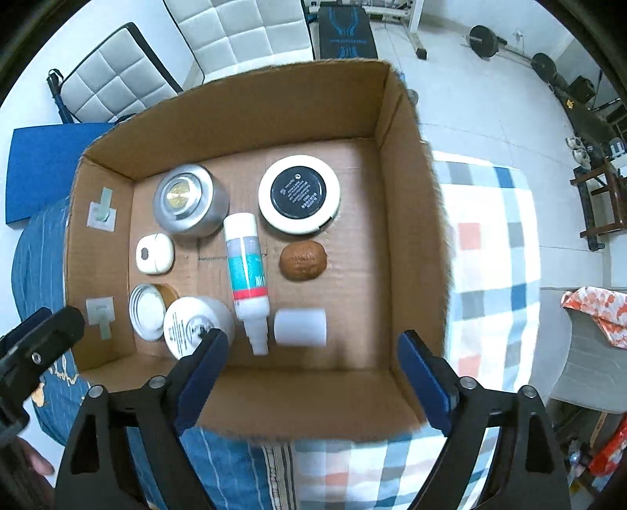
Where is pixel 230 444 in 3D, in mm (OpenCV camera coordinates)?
(-102, 225, 233)

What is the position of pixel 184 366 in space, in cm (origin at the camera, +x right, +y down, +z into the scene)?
(-4.7, 3.7, 7.6)

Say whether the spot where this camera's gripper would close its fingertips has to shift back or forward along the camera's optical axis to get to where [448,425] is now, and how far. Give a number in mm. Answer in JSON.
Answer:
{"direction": "back", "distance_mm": 74}

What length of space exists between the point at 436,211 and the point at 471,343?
6.98 inches

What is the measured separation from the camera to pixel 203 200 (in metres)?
0.19

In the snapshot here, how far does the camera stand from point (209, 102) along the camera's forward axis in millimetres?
157

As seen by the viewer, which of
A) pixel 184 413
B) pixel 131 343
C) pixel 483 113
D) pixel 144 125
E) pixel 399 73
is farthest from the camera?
pixel 483 113

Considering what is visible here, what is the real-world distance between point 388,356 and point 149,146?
1.083 ft

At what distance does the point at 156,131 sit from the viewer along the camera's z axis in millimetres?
175

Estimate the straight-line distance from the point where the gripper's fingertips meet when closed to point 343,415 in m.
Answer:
0.07

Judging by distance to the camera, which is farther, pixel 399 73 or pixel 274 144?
pixel 274 144

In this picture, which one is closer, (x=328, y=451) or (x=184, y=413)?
(x=184, y=413)

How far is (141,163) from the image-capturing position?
0.22m

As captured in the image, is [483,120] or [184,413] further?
[483,120]

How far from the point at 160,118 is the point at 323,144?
166 mm

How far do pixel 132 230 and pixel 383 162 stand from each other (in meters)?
0.31

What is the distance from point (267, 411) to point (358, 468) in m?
0.18

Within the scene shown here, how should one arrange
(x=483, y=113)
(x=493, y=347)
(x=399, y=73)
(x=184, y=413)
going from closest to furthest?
(x=184, y=413) < (x=399, y=73) < (x=493, y=347) < (x=483, y=113)

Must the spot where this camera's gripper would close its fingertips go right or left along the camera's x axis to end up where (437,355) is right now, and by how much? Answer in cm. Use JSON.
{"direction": "right", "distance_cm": 7.1}

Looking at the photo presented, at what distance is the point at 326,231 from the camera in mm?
226

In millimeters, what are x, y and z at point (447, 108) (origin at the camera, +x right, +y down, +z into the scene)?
(696, -802, 890)

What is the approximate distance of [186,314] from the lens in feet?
0.66

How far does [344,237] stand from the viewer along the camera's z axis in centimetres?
22.4

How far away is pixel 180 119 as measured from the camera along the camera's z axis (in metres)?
0.17

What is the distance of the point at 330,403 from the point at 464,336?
159 millimetres

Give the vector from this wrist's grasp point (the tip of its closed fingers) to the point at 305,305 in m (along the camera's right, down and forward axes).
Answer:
(-0.006, 0.000, 0.097)

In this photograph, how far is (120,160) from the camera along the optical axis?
19.9cm
